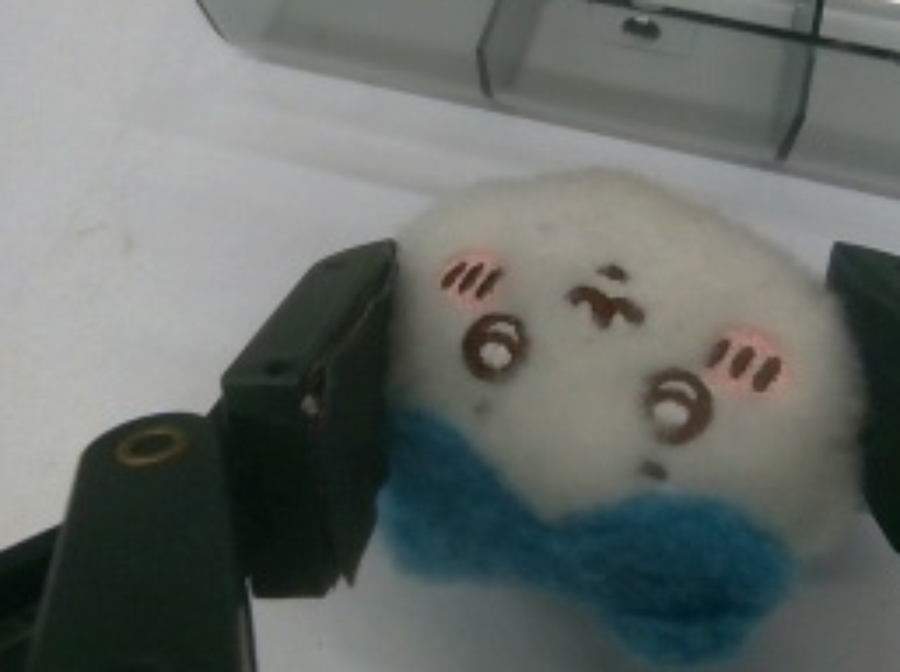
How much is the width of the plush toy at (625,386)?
4.8 centimetres wide.
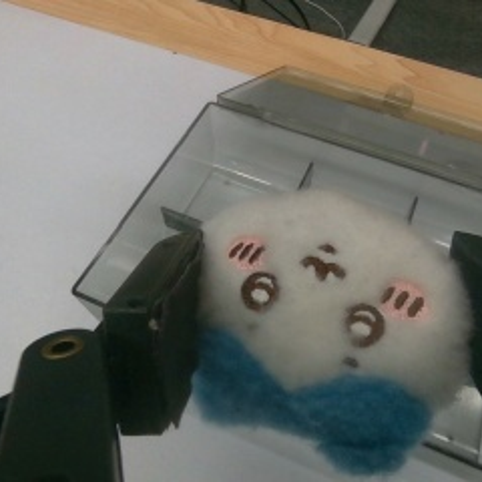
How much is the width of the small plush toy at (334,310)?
4.7 centimetres wide.
